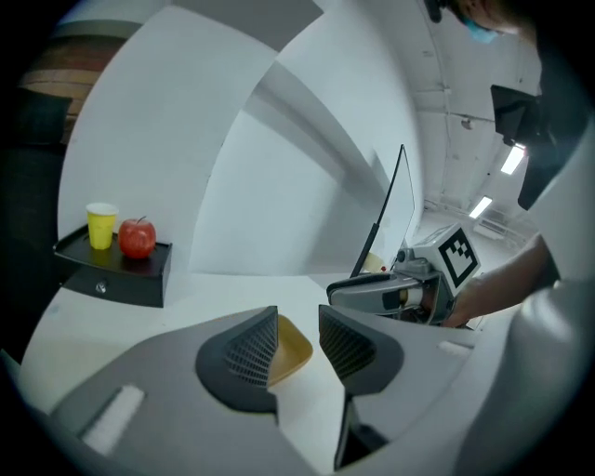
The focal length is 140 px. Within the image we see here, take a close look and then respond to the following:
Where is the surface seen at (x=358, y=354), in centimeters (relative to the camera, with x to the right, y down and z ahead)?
(3.5, 6.7, 6.2)

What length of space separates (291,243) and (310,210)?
22.5 cm

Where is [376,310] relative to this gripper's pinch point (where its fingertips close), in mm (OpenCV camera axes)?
(79, 29, 24)

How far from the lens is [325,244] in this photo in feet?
3.431

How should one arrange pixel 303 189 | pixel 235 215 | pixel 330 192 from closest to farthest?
1. pixel 235 215
2. pixel 303 189
3. pixel 330 192

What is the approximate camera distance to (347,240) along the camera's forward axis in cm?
123.1

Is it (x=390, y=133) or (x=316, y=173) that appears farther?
(x=390, y=133)

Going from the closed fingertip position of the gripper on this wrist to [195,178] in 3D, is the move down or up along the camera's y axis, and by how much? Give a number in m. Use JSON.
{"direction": "up", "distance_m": 0.197}

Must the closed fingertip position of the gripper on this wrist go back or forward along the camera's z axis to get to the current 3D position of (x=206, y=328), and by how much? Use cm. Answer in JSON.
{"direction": "back", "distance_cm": 4.7}

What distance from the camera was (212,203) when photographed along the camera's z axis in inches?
19.64

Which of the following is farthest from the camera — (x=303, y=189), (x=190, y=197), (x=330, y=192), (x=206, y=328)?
(x=330, y=192)

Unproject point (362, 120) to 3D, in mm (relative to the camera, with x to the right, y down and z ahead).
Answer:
(369, -662, 625)

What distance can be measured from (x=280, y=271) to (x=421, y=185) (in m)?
3.532

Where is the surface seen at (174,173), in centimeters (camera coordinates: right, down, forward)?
(-29.1, -14.9, 25.3)

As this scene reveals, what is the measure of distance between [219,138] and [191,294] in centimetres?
39.1

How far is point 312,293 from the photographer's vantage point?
0.553 metres

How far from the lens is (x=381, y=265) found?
2.507 ft

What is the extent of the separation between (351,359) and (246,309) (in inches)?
12.66

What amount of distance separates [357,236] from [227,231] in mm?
1182

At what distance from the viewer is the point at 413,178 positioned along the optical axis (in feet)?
5.752

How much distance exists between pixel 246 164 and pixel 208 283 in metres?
0.471

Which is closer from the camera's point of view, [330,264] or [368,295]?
[368,295]

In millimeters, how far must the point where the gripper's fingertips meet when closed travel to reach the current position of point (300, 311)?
342

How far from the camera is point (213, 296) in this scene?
308 millimetres

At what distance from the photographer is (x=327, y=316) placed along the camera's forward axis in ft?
0.312

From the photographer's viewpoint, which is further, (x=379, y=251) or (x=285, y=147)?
(x=379, y=251)

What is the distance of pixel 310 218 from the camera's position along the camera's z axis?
854mm
